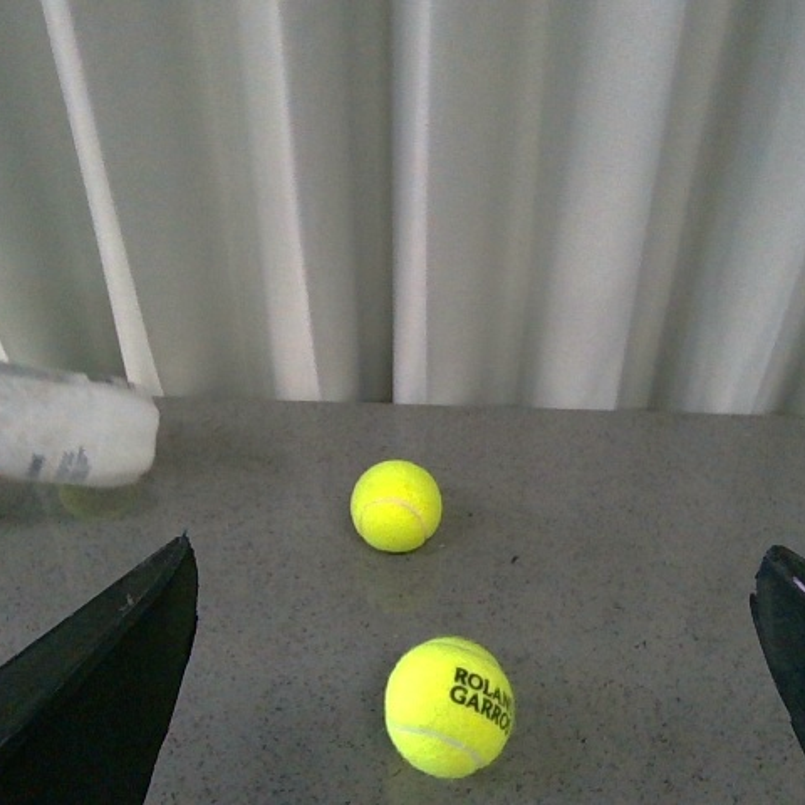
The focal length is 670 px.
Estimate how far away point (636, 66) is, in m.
0.526
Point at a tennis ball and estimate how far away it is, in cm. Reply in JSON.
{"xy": [448, 703], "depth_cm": 32.6}
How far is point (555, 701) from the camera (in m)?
0.392
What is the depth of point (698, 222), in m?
0.625
